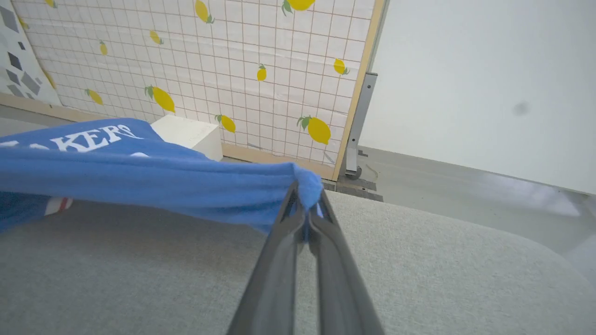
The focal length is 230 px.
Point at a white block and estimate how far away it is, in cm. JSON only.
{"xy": [190, 135], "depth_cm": 78.2}
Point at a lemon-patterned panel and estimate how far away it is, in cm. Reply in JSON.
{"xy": [242, 69], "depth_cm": 71.4}
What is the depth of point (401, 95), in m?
0.797
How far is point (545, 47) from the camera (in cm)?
63.0
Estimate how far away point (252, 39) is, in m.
0.656
